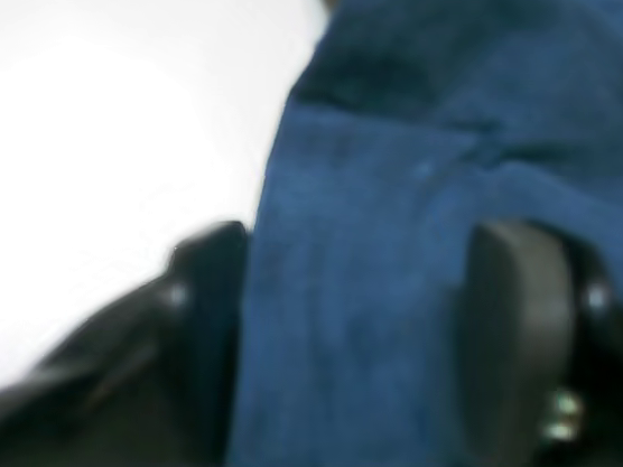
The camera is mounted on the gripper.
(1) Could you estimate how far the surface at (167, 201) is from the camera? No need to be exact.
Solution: 11 cm.
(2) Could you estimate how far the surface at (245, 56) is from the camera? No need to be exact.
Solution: 13 cm.
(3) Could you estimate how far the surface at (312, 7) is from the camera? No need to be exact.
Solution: 14 cm.
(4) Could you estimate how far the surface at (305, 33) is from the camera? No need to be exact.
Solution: 13 cm.
